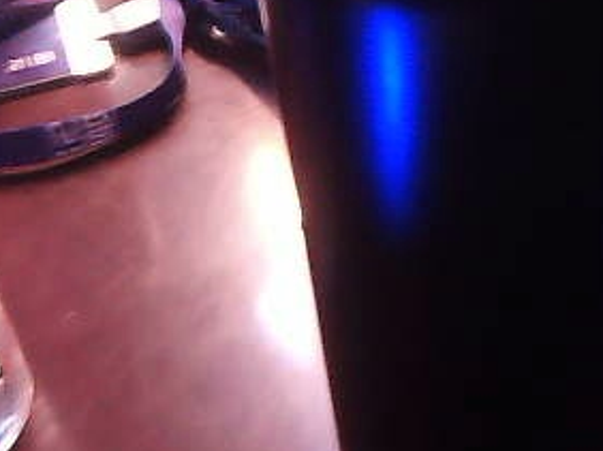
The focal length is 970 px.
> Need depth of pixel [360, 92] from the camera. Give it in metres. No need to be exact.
0.12
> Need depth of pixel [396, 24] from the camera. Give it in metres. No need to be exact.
0.11
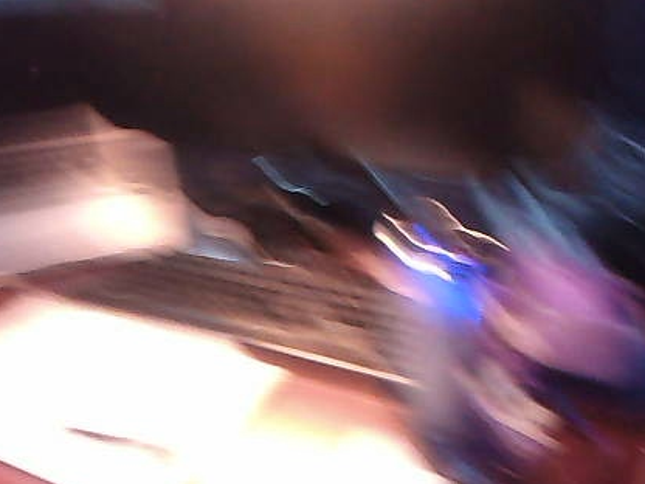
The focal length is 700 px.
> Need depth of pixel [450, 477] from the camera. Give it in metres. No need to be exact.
0.59
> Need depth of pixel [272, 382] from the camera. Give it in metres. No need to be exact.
0.71
